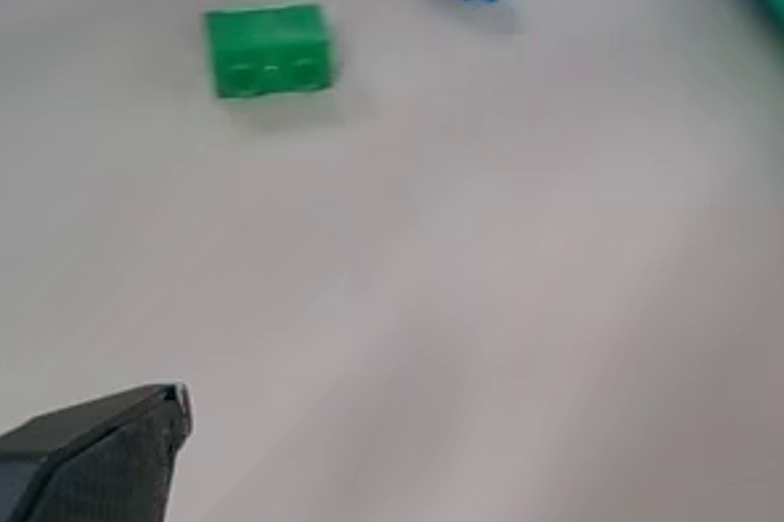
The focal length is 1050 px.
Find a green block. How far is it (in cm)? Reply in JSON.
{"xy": [263, 51], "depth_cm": 26.8}
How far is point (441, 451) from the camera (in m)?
0.20
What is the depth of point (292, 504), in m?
0.19
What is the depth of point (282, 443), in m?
0.20
